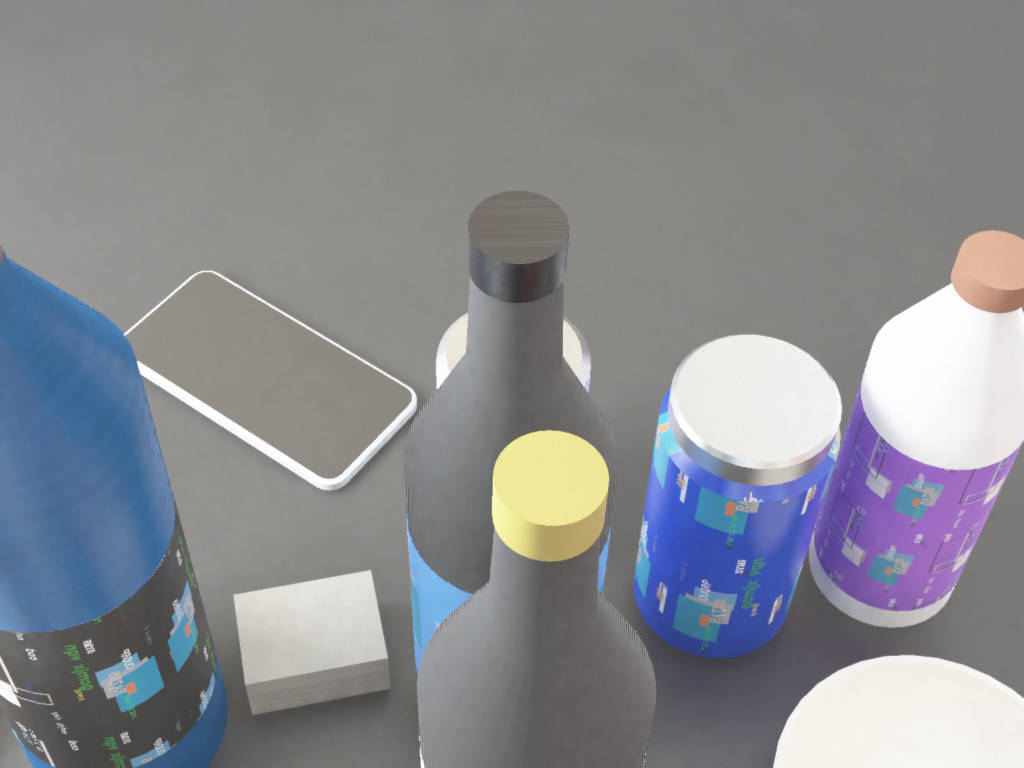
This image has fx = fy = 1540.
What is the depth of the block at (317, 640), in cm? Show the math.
Physical span ≈ 6.1 cm
Edges: (241, 655), (381, 629)
Span in the image = √((381 − 241)² + (655 − 629)²) = 142 px
Depth = focal length × physical span ÷ span in the image = 1540 × 6.1 ÷ 142 = 66.2 cm
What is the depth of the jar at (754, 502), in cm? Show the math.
Physical span ≈ 7.0 cm
Edges: (651, 470), (815, 521)
Span in the image = √((815 − 651)² + (521 − 470)²) = 172 px
Depth = focal length × physical span ÷ span in the image = 1540 × 7.0 ÷ 172 = 62.7 cm
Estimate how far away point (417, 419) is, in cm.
54.4
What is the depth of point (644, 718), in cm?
47.8
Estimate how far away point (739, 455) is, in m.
0.59
